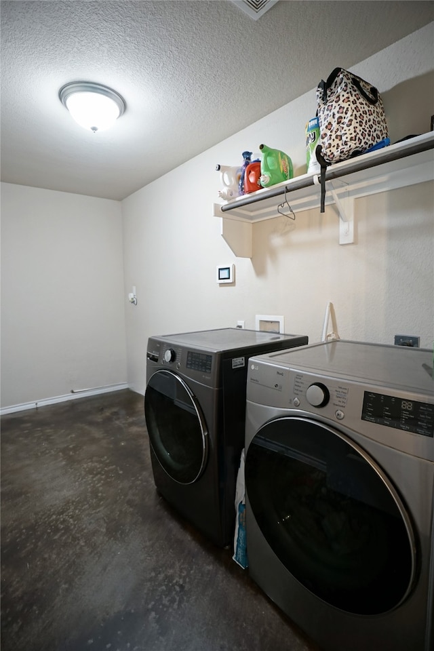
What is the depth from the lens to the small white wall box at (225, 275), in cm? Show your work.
Opposite edges: (230, 264), (230, 284)
Real size across the line of sight ~ 15.6 cm
Size in pixels = 284 - 264 = 20 px
Focal length ~ 310 px
Depth = focal length * real size / size in pixels = 310 * 15.6 / 20 = 241.8 cm
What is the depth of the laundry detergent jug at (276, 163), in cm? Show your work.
Opposite edges: (265, 144), (265, 188)
Real size across the line of sight ~ 23.2 cm
Size in pixels = 188 - 144 = 44 px
Depth = focal length * real size / size in pixels = 310 * 23.2 / 44 = 163.5 cm
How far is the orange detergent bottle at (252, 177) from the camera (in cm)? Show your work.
Opposite edges: (252, 162), (253, 192)
Real size across the line of sight ~ 17.6 cm
Size in pixels = sqrt((253 - 252)**2 + (192 - 162)**2) = 30 px
Depth = focal length * real size / size in pixels = 310 * 17.6 / 30 = 181.9 cm
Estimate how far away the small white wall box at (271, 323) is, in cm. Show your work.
Opposite edges: (255, 324), (283, 325)
Real size across the line of sight ~ 19.8 cm
Size in pixels = sqrt((283 - 255)**2 + (325 - 324)**2) = 28 px
Depth = focal length * real size / size in pixels = 310 * 19.8 / 28 = 219.2 cm
